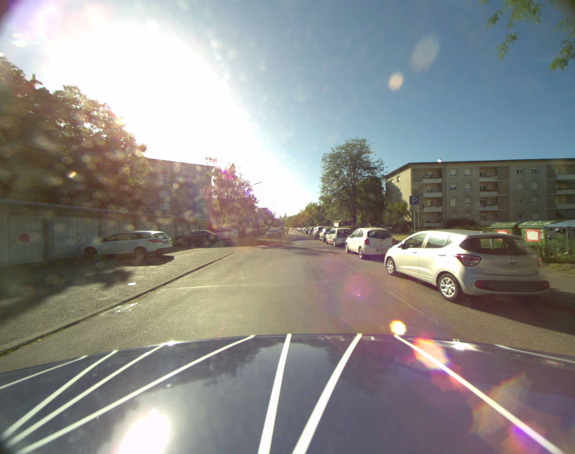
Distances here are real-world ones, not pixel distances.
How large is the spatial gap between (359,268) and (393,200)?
44.0 metres

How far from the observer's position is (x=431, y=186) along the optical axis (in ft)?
133

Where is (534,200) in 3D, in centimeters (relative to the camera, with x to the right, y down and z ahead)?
(4659, -495, 3873)

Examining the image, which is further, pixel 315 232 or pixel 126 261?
pixel 315 232

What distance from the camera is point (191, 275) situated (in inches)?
321

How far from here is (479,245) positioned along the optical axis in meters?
4.03

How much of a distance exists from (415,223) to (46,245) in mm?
46479

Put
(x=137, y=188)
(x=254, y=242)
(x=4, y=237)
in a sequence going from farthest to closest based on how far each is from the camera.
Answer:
1. (x=137, y=188)
2. (x=254, y=242)
3. (x=4, y=237)

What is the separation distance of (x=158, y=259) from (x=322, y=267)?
9.09 metres

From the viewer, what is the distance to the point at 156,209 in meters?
44.0

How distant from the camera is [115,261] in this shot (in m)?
11.6

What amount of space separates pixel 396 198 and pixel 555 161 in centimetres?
2752

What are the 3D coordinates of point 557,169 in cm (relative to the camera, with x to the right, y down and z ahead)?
(5242, -1105, 3999)

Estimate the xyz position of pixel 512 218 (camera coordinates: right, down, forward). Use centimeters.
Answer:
(4215, -151, 3858)

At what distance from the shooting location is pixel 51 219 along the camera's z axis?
1048 centimetres

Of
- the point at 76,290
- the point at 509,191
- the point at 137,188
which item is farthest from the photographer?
the point at 509,191

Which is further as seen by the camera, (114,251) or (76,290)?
(114,251)

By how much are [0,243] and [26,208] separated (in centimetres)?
167

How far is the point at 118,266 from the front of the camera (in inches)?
376

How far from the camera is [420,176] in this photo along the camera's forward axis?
39.3 metres

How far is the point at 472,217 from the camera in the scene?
38835mm

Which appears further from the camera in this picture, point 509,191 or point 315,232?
point 509,191

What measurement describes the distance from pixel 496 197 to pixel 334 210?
3089cm
